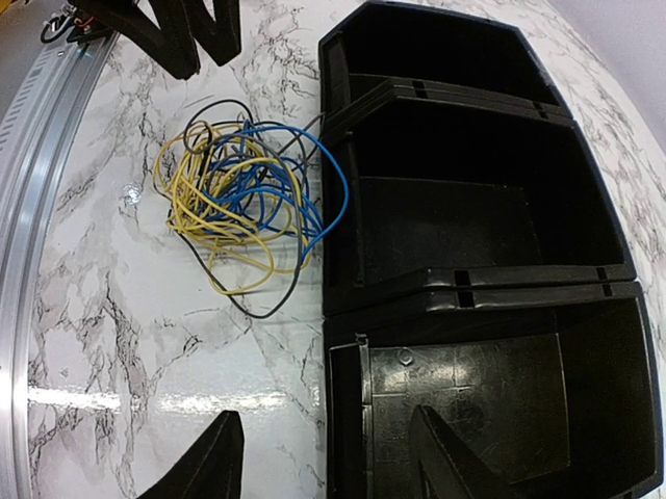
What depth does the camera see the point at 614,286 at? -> About 14.8 cm.
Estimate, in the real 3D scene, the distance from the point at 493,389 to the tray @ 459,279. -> My estimate is 10.4 cm.
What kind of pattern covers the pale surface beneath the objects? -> Grey marble-like veins
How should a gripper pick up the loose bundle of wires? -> Grasp several strands together and lift slowly
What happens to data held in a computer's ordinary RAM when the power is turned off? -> It is lost, because ordinary RAM needs power to keep its contents.
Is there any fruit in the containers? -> No
